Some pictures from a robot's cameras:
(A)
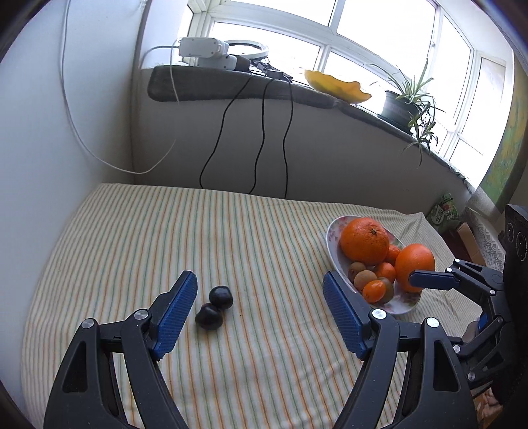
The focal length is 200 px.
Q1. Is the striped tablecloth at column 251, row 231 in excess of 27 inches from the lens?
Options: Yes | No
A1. No

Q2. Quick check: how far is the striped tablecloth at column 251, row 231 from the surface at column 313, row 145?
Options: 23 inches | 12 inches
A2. 12 inches

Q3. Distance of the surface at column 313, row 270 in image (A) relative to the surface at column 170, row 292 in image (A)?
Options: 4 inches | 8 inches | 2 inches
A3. 8 inches

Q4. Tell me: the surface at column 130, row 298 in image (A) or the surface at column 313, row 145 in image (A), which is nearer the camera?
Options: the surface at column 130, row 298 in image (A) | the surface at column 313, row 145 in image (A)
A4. the surface at column 130, row 298 in image (A)

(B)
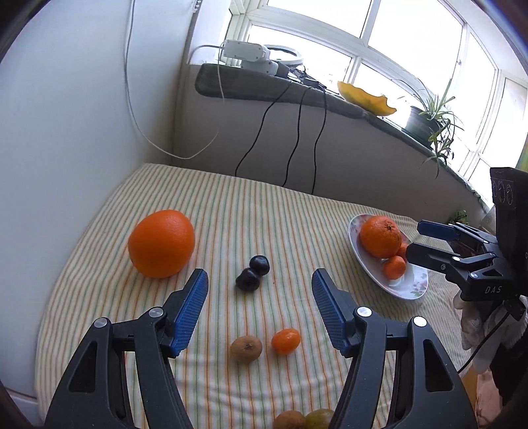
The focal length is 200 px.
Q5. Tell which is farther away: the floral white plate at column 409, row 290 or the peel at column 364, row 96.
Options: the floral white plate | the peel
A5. the peel

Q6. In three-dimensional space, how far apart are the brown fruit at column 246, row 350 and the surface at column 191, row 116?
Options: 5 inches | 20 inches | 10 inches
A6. 20 inches

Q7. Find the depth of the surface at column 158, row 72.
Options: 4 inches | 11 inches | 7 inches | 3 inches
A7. 11 inches

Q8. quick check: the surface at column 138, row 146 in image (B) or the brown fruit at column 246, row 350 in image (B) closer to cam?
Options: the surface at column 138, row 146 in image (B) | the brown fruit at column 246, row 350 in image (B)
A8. the brown fruit at column 246, row 350 in image (B)

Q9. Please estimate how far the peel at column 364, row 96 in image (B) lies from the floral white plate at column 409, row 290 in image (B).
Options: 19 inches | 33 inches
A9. 19 inches

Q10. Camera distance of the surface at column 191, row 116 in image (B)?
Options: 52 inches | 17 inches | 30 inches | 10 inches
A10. 17 inches

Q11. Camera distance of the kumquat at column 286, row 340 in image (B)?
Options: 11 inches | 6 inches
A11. 6 inches

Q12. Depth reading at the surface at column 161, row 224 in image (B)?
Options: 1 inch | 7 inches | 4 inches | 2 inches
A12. 7 inches

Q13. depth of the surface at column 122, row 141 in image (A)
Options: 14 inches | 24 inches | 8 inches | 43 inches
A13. 14 inches

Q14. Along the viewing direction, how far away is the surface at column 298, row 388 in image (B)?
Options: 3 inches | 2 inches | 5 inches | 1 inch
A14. 5 inches

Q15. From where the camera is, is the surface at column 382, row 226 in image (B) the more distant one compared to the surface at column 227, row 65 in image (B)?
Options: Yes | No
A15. No

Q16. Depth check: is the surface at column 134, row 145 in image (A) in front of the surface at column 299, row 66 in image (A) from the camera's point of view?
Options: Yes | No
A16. Yes

